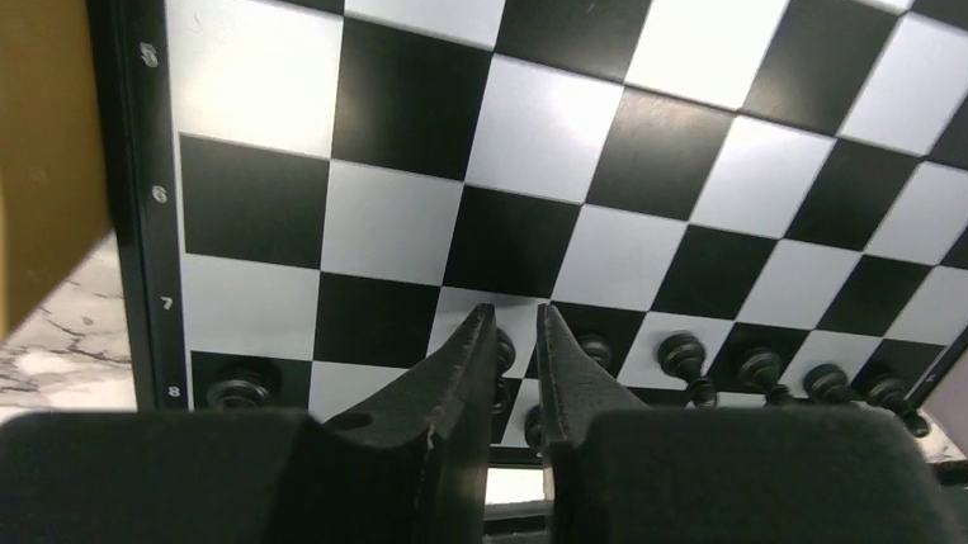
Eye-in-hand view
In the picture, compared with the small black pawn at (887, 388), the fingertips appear higher.
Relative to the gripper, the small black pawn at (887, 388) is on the right.
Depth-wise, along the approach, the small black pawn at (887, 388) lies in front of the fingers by 0.7 centimetres.
